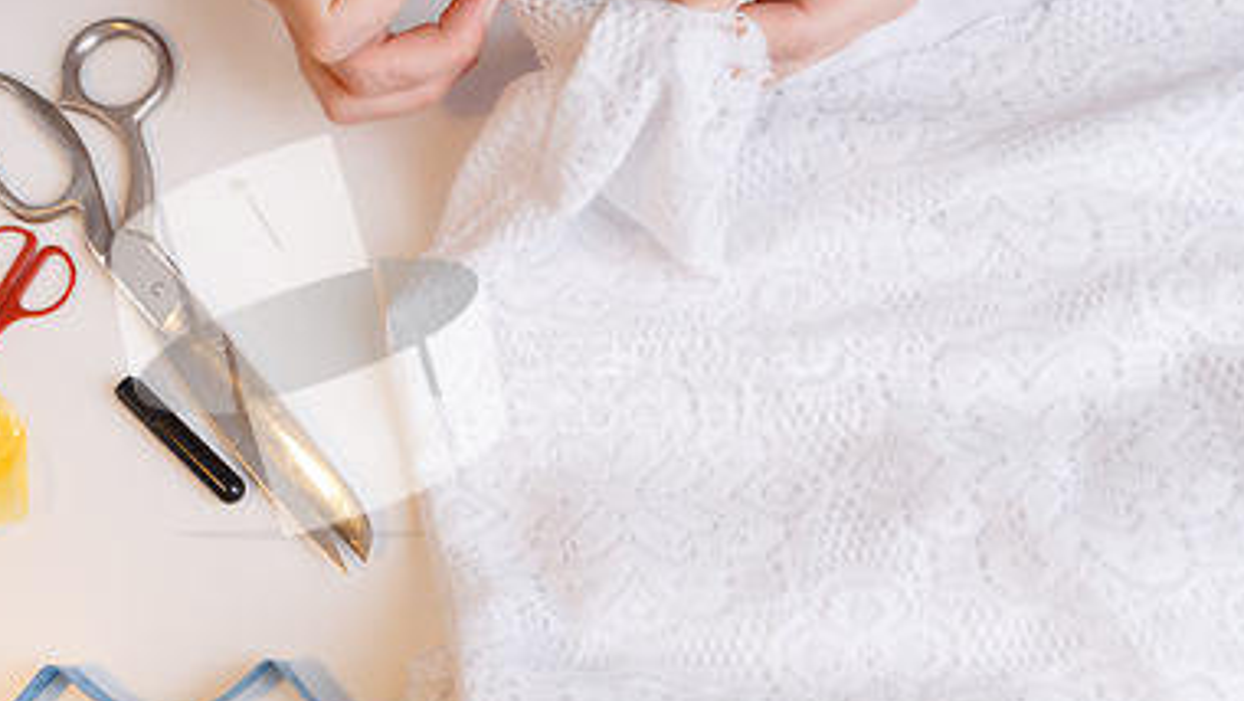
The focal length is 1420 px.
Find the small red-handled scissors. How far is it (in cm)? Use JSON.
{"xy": [14, 286], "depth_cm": 56.8}
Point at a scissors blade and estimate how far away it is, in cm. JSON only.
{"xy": [240, 401], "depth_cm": 55.0}
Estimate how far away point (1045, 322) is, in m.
0.507
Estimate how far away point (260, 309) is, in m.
0.564
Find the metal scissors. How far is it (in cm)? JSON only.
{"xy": [168, 283], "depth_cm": 56.1}
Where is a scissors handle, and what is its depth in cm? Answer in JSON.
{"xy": [122, 109], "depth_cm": 57.6}
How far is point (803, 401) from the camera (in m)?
0.513
